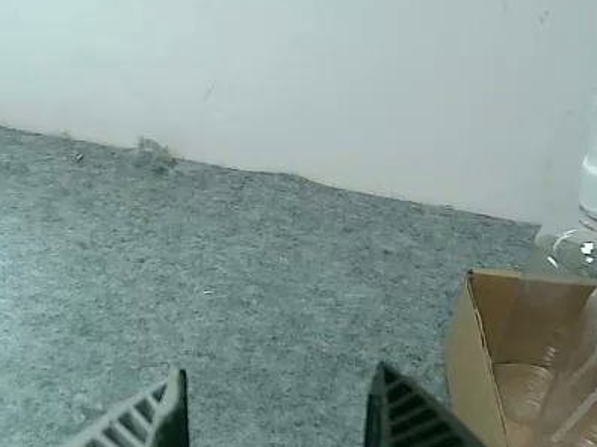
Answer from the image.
Question: I'm wondering how far the spot at (594, 3) is from the box at (481, 379).
Answer: 9.8 in.

Question: Estimate how far from the lens the spot at (225, 325) is.
Answer: 13.7 in.

Question: How long would a straight line from the spot at (268, 357) to the spot at (123, 286) be?
Answer: 3.8 in.

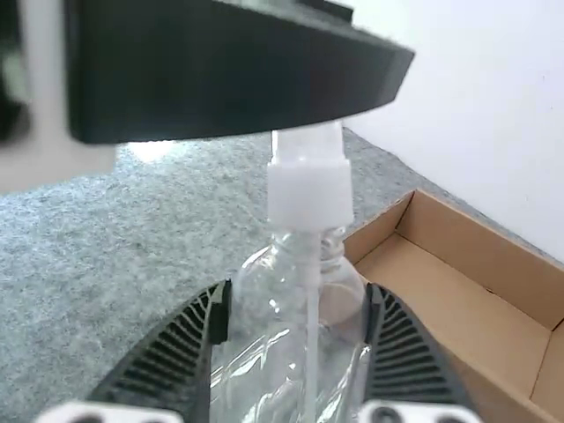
Question: I'm wondering how far the spot at (62, 335) is from the spot at (461, 294).
Answer: 12.2 in.

Question: Estimate how far from the lens the spot at (186, 222) is.
Answer: 13.3 in.

Question: How long would a straight line from the spot at (186, 222) to the spot at (311, 305) be?
Answer: 9.6 in.

